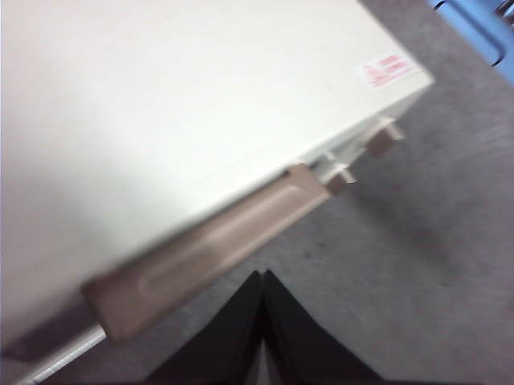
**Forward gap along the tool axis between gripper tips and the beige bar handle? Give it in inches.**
Approximately 2.0 inches.

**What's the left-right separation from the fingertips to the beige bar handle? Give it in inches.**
0.9 inches left.

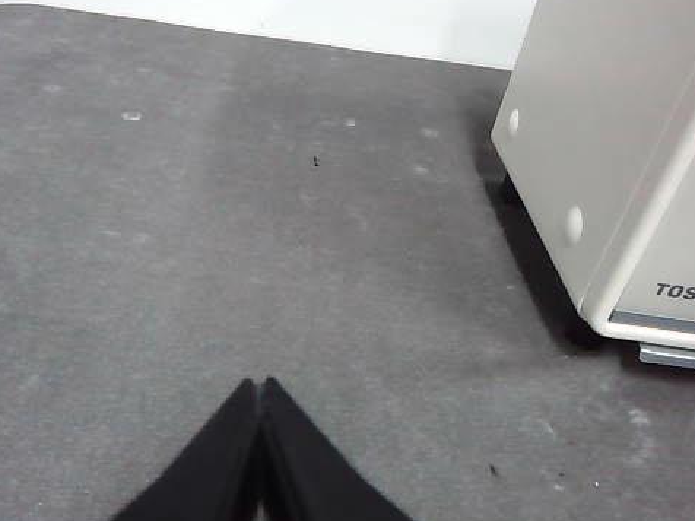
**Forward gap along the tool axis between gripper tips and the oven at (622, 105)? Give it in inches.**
Approximately 7.6 inches.

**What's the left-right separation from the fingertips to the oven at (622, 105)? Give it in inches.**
6.3 inches right.

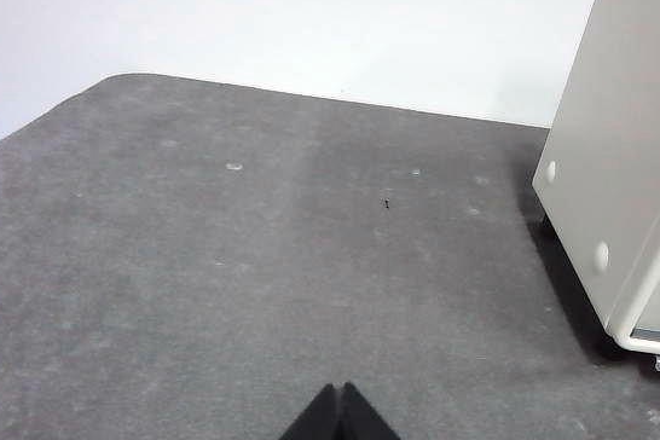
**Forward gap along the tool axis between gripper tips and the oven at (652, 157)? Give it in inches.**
Approximately 7.1 inches.

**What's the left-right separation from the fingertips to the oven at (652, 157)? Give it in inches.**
6.2 inches right.

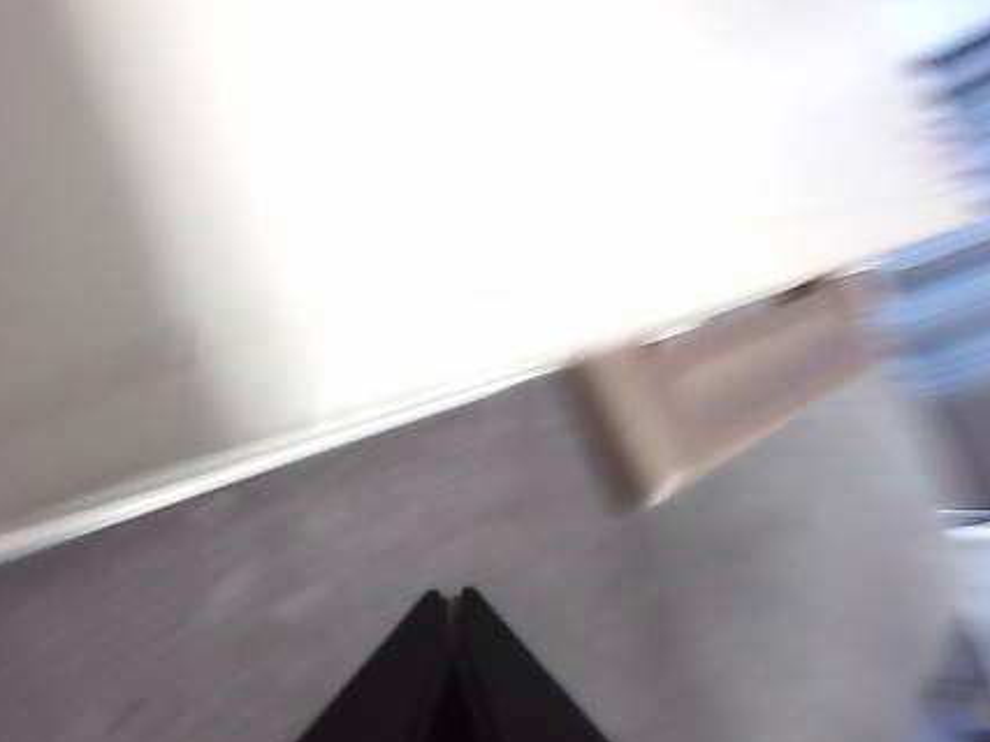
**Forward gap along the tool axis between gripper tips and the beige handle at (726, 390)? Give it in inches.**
Approximately 3.1 inches.

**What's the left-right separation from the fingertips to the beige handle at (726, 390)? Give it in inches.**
2.0 inches right.

